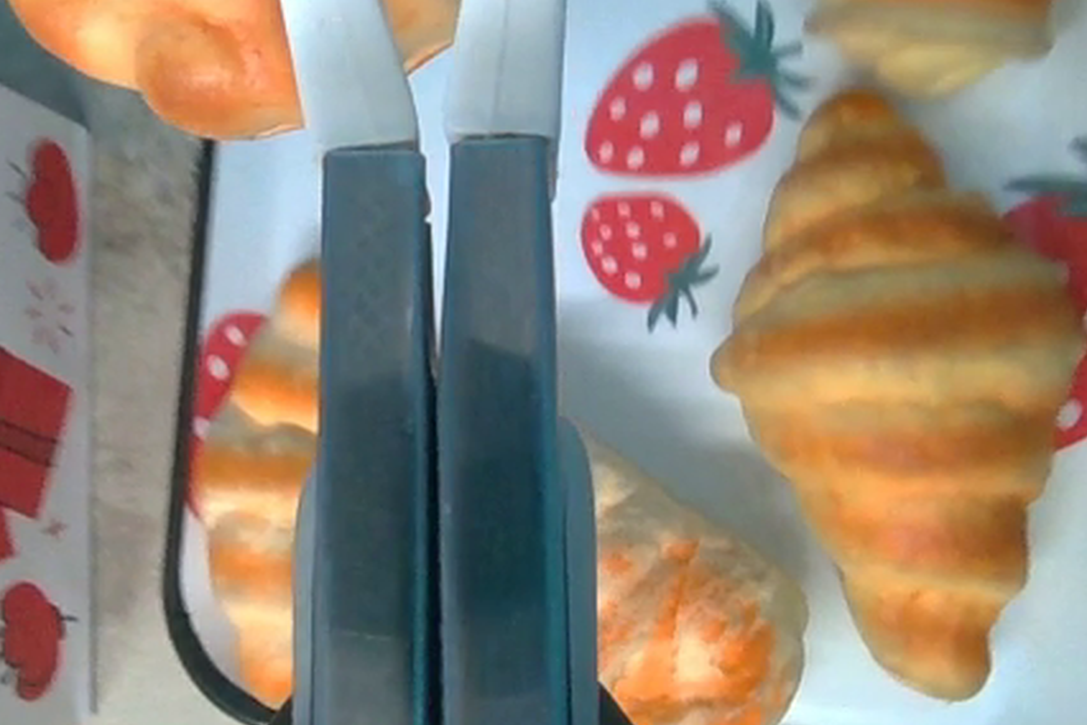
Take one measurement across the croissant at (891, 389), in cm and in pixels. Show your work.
Real size: about 7.7 cm
Edge pixels: (733, 332), (1052, 448)
Size in the image = sqrt((1052 - 733)^2 + (448 - 332)^2) = 339 px
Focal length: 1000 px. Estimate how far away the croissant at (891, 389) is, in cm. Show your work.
Depth = focal length * real size / size in the image = 1000 * 7.7 / 339 = 22.7 cm
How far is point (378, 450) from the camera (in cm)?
7.3
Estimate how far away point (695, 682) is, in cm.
23.9
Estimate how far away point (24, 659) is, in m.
0.318
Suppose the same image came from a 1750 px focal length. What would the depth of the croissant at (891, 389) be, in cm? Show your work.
Depth = focal length * real size / size in the image = 1750 * 7.7 / 339 = 39.7 cm
